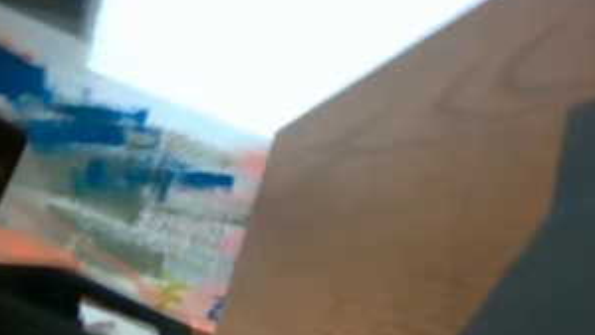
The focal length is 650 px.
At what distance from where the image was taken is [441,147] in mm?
620

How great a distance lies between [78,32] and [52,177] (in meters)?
0.30

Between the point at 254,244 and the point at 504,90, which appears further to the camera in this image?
the point at 254,244

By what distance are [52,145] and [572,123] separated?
39.89 inches

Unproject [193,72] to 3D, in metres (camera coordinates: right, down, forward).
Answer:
(-0.186, -0.166, 1.138)

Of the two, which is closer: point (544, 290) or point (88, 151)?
point (544, 290)

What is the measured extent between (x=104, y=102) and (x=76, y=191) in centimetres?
19.0

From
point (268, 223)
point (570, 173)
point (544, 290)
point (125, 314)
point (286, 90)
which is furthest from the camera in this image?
point (286, 90)

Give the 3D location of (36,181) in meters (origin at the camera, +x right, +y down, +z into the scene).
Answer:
(-0.515, 0.025, 1.215)

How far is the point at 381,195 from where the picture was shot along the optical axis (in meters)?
0.69

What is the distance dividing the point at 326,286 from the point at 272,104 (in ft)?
1.65

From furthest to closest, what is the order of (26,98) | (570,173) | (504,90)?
1. (26,98)
2. (504,90)
3. (570,173)

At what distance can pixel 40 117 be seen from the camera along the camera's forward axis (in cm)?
123.2

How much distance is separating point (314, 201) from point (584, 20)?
1.369 feet

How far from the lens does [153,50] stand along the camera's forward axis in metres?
1.10

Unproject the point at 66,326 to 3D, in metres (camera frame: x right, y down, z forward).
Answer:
(-0.068, 0.047, 0.179)

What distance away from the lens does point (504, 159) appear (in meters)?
0.53

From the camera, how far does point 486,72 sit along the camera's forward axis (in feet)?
1.97

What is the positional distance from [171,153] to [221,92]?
0.20 meters

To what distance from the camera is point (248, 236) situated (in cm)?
106.7

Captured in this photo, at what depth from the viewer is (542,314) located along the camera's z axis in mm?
363

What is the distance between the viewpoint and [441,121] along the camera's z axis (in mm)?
640
